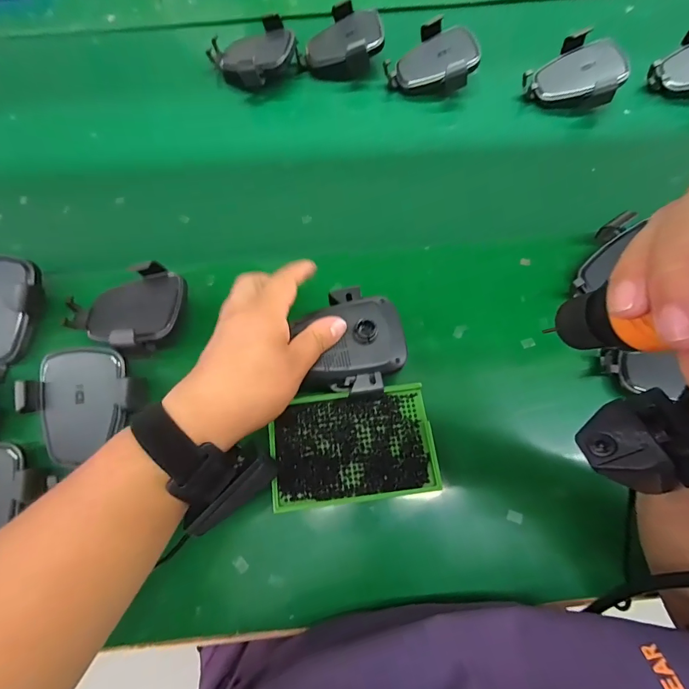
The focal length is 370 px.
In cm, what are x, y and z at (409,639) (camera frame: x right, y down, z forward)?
(4.1, 18.7, 23.7)

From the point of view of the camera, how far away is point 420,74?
1.588 feet

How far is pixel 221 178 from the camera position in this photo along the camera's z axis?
1.937ft

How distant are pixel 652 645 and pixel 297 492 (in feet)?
0.76

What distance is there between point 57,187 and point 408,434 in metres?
0.51

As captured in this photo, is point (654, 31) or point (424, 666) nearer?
point (424, 666)

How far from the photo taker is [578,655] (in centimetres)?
20.8

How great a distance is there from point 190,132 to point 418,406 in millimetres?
523

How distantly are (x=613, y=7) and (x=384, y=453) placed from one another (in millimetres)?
726

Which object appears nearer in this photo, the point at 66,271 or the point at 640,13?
the point at 66,271

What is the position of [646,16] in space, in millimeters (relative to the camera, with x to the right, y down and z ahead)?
(415, -452, 515)

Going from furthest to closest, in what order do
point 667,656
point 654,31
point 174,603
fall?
point 654,31
point 174,603
point 667,656

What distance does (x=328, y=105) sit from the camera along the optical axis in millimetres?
547

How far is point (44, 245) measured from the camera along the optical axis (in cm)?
45.1

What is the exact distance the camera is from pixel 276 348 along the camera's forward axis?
0.831 feet

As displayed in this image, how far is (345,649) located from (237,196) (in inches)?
23.40

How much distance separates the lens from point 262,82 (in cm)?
47.3

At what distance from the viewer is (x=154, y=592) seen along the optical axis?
291 millimetres

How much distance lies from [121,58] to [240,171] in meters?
0.21

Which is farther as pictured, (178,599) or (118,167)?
(118,167)

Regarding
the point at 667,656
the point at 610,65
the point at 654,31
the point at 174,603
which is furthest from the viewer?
the point at 654,31

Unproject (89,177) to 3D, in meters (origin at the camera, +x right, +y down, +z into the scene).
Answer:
(-0.331, -0.216, 0.485)

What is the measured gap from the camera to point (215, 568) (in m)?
0.30
